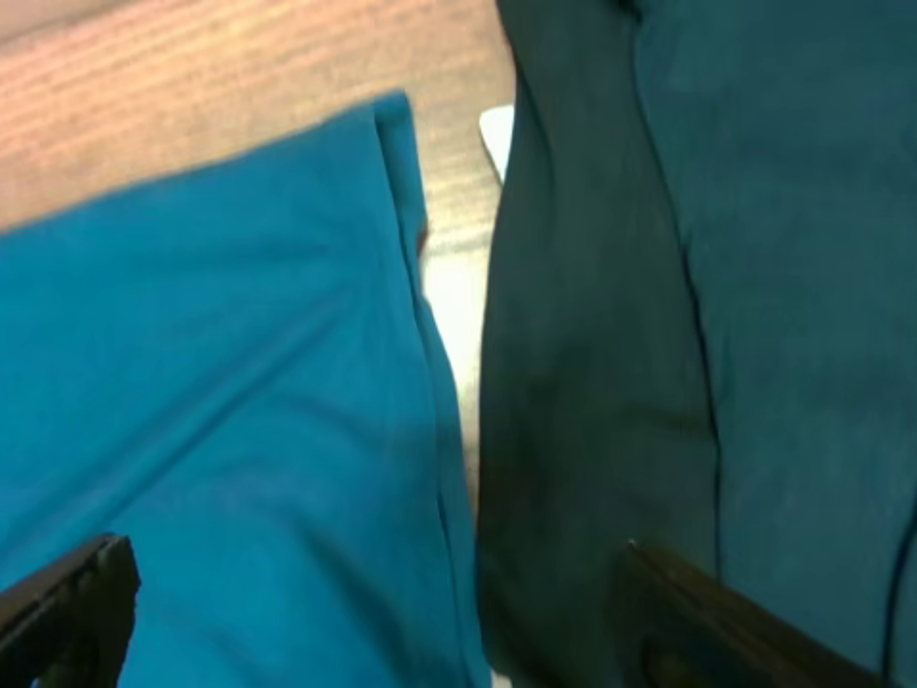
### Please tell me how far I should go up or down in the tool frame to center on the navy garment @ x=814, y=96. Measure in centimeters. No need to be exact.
up: 6 centimeters

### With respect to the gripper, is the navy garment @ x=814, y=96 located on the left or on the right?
right

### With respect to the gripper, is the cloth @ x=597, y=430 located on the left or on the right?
right

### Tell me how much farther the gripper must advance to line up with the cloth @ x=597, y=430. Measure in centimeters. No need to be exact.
15 centimeters

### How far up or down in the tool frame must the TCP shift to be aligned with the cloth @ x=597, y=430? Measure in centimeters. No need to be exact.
down: 7 centimeters

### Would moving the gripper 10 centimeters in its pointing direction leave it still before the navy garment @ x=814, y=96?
yes

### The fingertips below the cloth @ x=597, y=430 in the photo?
yes

